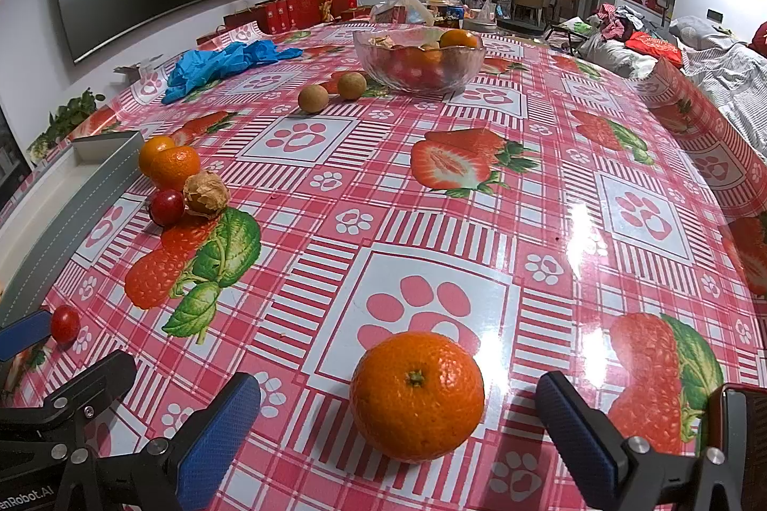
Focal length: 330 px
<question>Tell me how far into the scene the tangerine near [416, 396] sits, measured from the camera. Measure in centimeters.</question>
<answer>7.7 cm.</answer>
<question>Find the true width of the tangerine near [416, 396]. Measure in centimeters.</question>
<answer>3.6 cm.</answer>
